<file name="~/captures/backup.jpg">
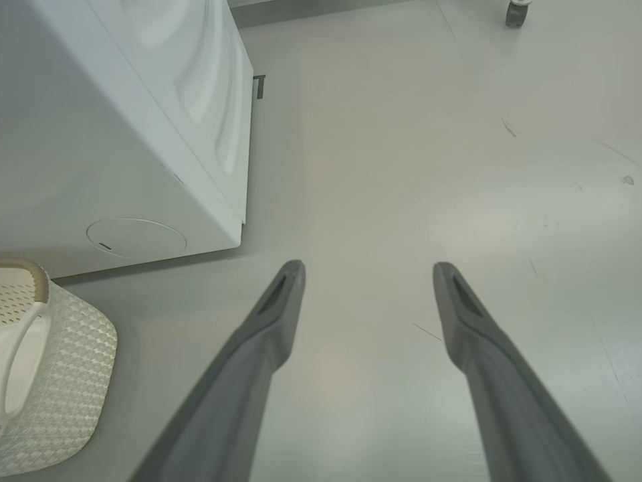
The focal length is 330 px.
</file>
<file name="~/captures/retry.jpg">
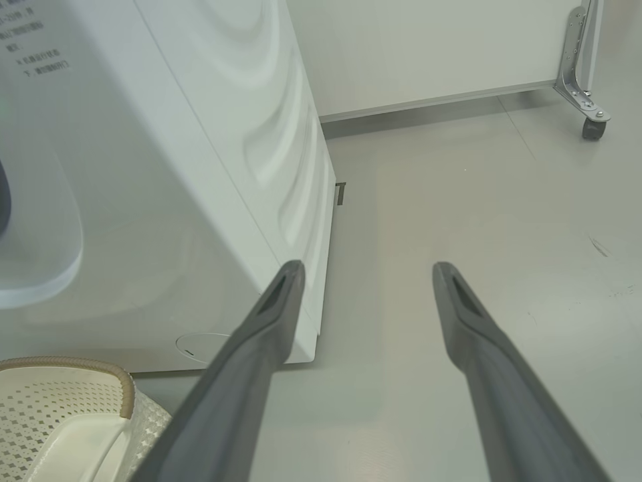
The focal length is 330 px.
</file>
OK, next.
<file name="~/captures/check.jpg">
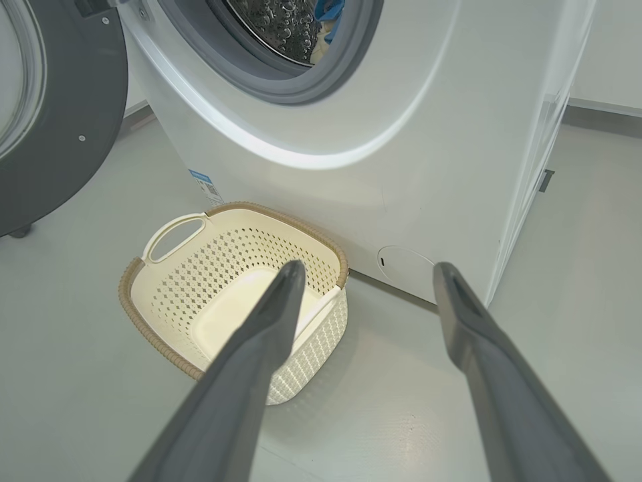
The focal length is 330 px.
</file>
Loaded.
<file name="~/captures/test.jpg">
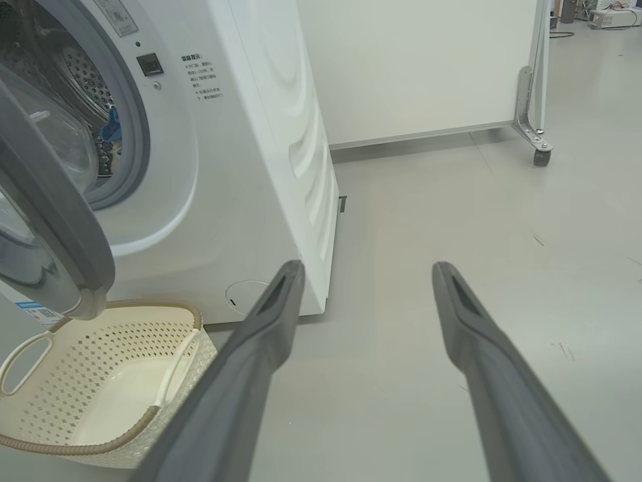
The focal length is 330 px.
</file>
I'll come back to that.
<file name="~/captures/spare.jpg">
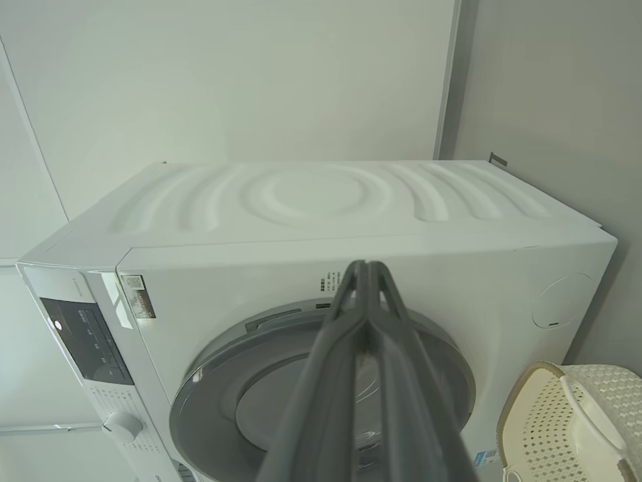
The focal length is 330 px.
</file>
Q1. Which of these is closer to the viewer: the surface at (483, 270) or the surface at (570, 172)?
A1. the surface at (483, 270)

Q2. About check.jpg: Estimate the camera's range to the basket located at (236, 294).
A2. 613 mm

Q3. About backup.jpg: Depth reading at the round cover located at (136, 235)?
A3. 433 mm

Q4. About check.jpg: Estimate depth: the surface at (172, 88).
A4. 477 mm

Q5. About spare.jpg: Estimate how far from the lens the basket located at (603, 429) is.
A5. 369 mm

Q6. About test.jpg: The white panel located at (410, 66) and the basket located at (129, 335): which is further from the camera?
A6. the white panel

